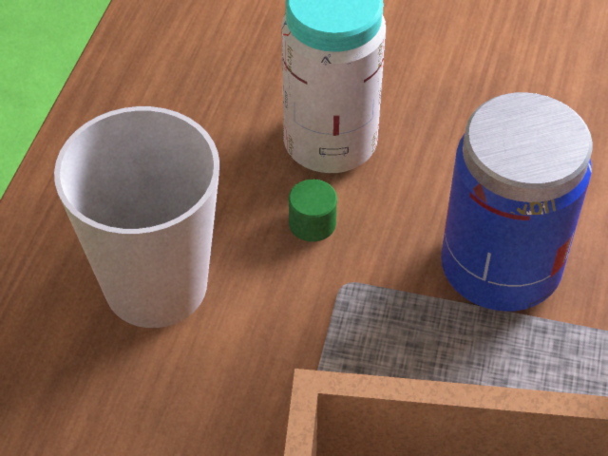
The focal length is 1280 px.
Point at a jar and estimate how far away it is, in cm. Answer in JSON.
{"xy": [332, 82], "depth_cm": 73.6}
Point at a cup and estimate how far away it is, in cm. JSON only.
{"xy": [139, 191], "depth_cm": 73.9}
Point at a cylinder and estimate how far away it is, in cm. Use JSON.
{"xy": [313, 210], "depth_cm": 75.9}
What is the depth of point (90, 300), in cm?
75.2
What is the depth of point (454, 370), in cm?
72.2
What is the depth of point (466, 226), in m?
0.697
